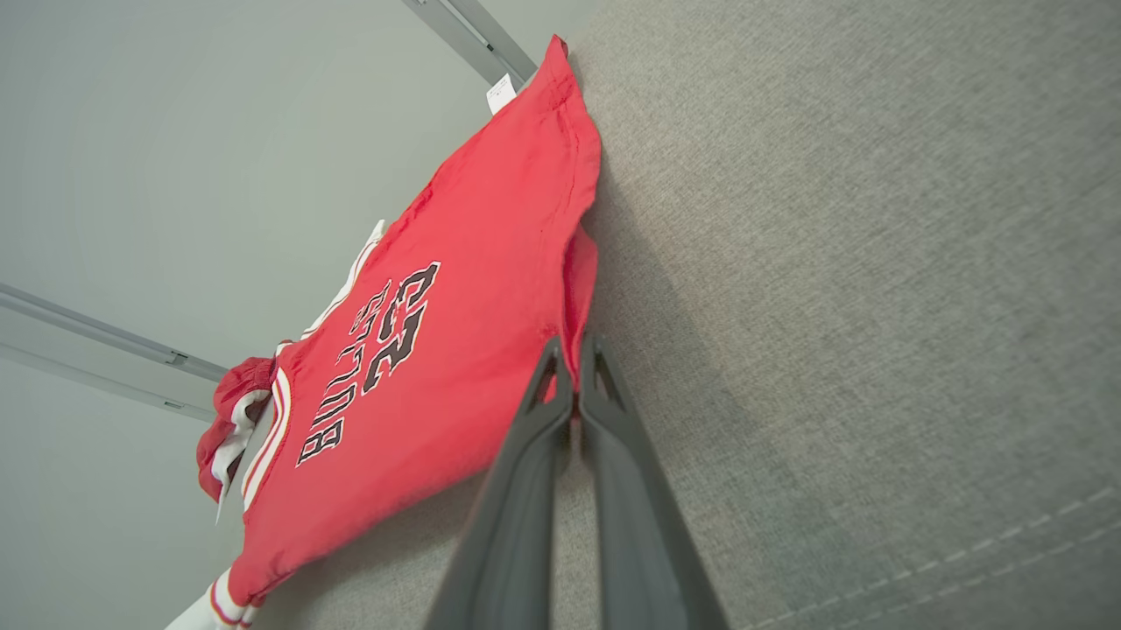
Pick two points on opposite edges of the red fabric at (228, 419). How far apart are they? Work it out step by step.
Real size ≈ 17.8 cm
Edge pixels: (200, 482), (257, 358)
Apparent size = √((257 - 200)² + (482 - 358)²) = 136 px
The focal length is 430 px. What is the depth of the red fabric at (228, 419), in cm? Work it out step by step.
Depth = focal length × real size / apparent size = 430 × 17.8 / 136 = 56.3 cm
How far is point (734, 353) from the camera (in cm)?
13.6
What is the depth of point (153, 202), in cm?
71.3
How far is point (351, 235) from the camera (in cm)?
80.5
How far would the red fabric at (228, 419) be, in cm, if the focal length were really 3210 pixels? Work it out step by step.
Depth = focal length × real size / apparent size = 3210 × 17.8 / 136 = 420.1 cm
